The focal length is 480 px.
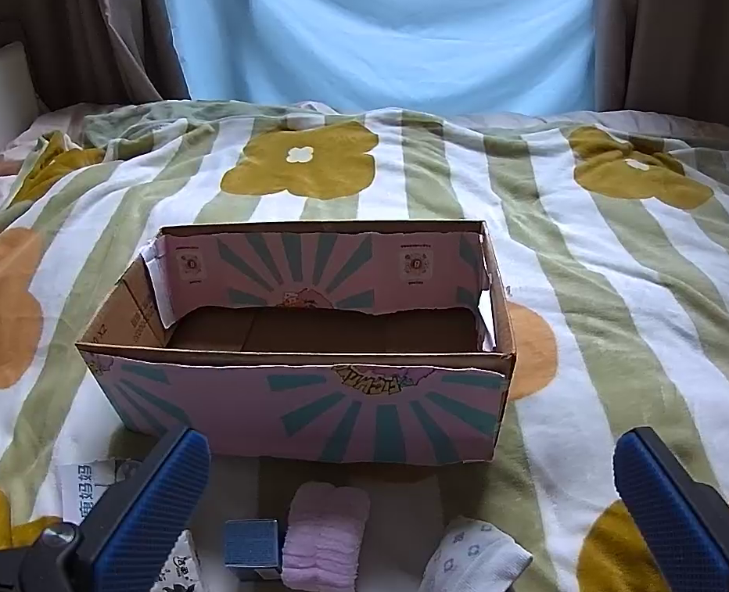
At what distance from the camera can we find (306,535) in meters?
0.28

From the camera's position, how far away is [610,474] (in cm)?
30.2

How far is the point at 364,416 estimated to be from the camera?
0.31 m

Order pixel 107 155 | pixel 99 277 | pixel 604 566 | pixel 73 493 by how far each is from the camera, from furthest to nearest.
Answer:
pixel 107 155
pixel 99 277
pixel 73 493
pixel 604 566

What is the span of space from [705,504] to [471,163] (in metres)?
0.73

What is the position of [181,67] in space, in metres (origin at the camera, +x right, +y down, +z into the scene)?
(-0.498, -0.602, 1.115)

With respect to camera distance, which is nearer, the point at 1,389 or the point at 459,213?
the point at 1,389

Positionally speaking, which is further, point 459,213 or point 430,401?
point 459,213

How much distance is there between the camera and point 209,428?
1.126 ft

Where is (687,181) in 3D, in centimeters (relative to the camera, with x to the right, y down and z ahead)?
(51.8, -18.7, 63.5)

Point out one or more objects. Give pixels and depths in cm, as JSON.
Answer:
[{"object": "rolled grey sock", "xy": [476, 575], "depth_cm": 24.7}, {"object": "blue cube", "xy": [251, 544], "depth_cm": 28.1}, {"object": "pink cardboard box", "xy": [308, 411], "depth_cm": 31.6}, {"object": "bed", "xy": [684, 310], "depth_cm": 42.0}, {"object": "folded lilac cloth", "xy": [325, 536], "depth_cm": 28.2}]

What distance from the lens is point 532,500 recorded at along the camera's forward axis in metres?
0.32

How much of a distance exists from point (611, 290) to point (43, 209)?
2.425ft

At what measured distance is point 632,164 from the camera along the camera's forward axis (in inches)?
26.97

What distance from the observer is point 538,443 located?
13.55 inches

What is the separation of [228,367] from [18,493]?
0.866ft

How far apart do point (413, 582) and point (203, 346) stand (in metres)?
0.29

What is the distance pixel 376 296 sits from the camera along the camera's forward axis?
1.475 ft
